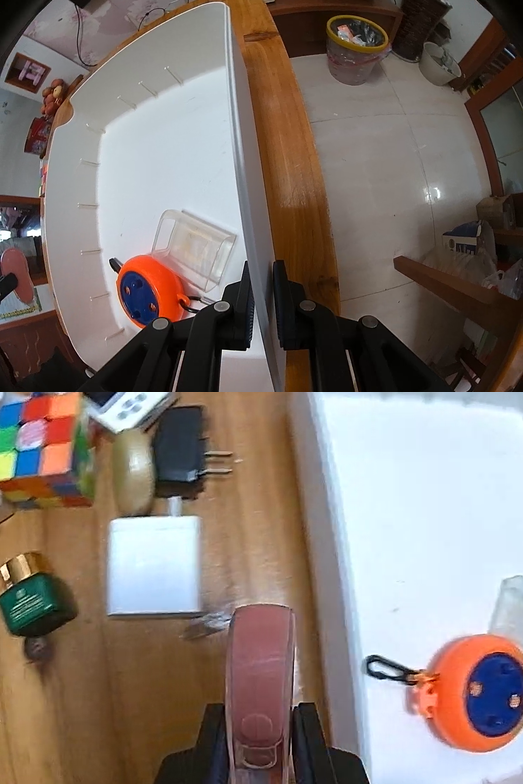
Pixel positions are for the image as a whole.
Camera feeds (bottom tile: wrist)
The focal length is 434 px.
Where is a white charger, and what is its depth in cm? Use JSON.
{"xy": [156, 574], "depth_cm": 23.4}
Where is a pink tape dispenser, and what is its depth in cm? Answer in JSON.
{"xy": [261, 664], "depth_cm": 10.4}
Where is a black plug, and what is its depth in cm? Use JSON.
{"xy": [181, 452], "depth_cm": 24.9}
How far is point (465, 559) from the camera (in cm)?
28.3
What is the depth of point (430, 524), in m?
0.28
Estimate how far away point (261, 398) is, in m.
0.28
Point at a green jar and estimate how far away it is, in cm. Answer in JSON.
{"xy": [36, 599], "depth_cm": 21.7}
